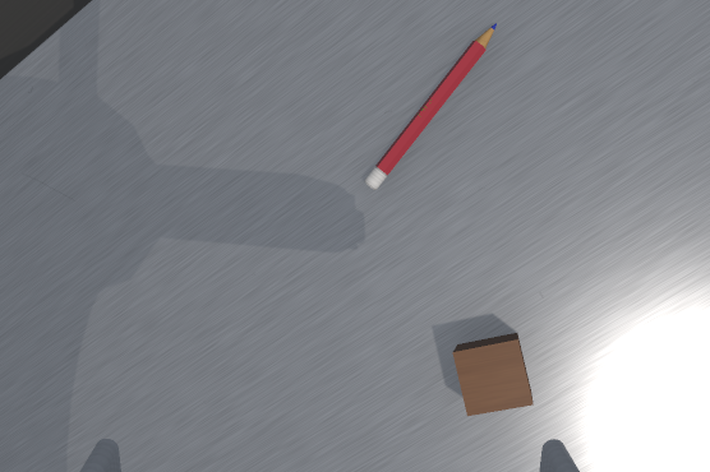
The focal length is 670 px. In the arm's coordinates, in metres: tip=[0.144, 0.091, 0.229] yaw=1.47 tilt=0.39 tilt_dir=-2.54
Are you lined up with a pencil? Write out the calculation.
Pencil: at (429, 109)
Where the gripper would land: (429, 351)
Error right in the image ≈ 0.000 m
Error up in the image ≈ 0.139 m
Image right, in the arm's axes = (cos(yaw), sin(yaw)) = (cos(1.47), sin(1.47)) = (0.101, 0.995)
Image up, in the arm's axes = (-sin(yaw), cos(yaw)) = (-0.995, 0.101)
Move = error right × image right + error up × image up = 0.000 × (0.101, 0.995) + 0.139 × (-0.995, 0.101) = (-0.138, 0.014) m
Goal = tip + move = (0.144, 0.091) + (-0.138, 0.014) = (0.006, 0.105) m
Distance to move = √((-0.138)² + 0.014²) = 0.139 m
Lined up (within 0.02 m)? 0.139 ≥ 0.02, so no
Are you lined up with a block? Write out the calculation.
Block: at (492, 374)
Where the gripper would land: (429, 351)
Error right in the image ≈ 0.036 m
Error up in the image ≈ -0.006 m
Image right, in the arm's axes = (cos(yaw), sin(yaw)) = (cos(1.47), sin(1.47)) = (0.101, 0.995)
Image up, in the arm's axes = (-sin(yaw), cos(yaw)) = (-0.995, 0.101)
Move = error right × image right + error up × image up = 0.036 × (0.101, 0.995) + (-0.006) × (-0.995, 0.101) = (0.010, 0.035) m
Goal = tip + move = (0.144, 0.091) + (0.010, 0.035) = (0.154, 0.126) m
Distance to move = √(0.010² + 0.035²) = 0.036 m
Lined up (within 0.02 m)? 0.036 ≥ 0.02, so no
